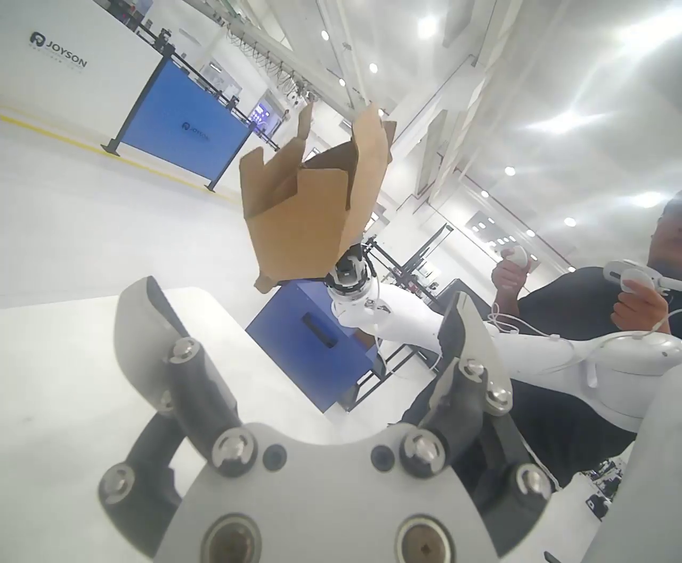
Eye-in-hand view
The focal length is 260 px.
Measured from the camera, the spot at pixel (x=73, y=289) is 1.17 metres away.
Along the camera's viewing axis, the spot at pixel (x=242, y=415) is 0.51 metres out.
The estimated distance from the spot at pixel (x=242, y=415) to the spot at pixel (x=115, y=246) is 1.70 metres.
